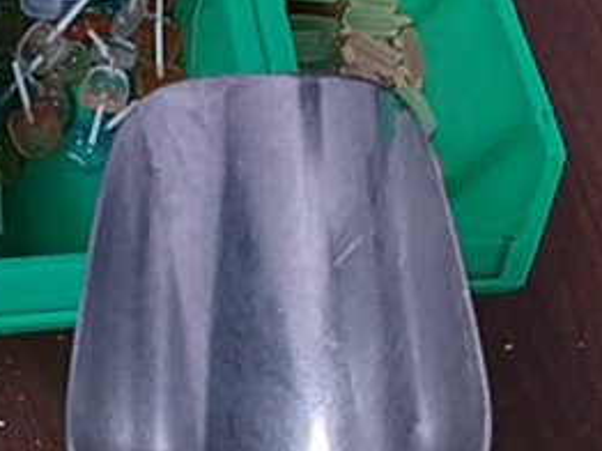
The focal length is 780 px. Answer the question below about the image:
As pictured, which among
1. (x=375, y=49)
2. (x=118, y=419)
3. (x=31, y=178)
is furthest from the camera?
(x=375, y=49)

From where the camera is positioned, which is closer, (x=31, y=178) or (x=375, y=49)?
(x=31, y=178)

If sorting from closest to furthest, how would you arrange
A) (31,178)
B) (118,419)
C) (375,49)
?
(118,419), (31,178), (375,49)

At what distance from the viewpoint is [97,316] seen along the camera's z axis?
0.109 meters

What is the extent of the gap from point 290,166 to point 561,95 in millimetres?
396

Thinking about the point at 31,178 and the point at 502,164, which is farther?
the point at 502,164

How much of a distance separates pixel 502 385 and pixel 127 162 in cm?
33.2

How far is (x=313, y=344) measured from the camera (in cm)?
11.1

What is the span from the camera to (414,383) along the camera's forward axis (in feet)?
0.355

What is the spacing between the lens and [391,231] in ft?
0.400

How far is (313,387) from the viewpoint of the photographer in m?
0.108

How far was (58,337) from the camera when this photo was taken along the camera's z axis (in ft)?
1.102

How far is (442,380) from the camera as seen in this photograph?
108 millimetres

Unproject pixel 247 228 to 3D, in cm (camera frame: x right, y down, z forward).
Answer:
(-0.8, 0.1, 12.0)

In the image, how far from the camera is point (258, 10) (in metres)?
0.282

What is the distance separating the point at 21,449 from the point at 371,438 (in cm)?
26.1

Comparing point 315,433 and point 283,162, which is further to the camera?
point 283,162

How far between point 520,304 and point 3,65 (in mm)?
298

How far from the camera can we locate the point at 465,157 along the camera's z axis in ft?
1.167

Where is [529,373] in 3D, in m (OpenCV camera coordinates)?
(0.129, 0.083, 0.421)

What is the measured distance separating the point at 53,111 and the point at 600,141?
1.124 ft

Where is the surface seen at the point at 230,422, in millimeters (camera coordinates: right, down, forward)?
(-9, 27, 104)

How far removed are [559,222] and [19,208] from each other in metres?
0.309
